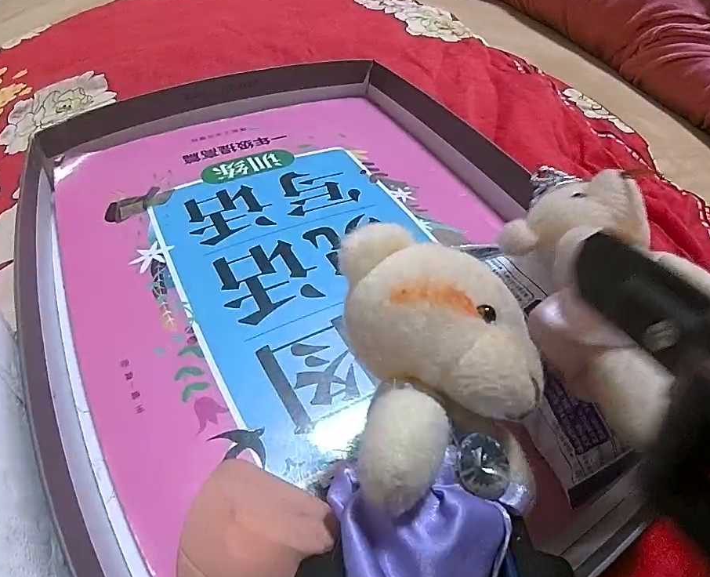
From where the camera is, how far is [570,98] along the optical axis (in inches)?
15.59

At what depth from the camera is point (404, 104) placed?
0.966 feet

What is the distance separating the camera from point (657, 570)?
0.12 meters

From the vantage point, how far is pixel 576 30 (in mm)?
602

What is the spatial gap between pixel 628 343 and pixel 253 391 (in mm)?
119

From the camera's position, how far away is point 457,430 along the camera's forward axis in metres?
0.10

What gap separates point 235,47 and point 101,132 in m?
0.21

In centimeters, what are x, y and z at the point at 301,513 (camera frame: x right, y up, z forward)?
(-1.4, -5.0, 10.1)

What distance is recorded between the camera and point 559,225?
0.12 metres

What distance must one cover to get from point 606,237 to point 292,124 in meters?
0.23

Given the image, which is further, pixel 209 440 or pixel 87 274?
pixel 87 274

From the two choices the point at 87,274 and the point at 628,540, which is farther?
the point at 87,274

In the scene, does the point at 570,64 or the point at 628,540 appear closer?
the point at 628,540

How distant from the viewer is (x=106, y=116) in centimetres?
24.5

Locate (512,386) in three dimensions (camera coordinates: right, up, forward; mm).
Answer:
(31, -19, 91)

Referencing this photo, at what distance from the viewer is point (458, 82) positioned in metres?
0.38

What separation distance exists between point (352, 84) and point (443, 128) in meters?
0.09

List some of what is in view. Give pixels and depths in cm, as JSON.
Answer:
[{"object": "shallow box", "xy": [30, 283], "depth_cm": 16.0}, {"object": "purple dress", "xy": [422, 563], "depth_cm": 7.7}, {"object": "pink book", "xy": [128, 346], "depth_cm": 16.7}]
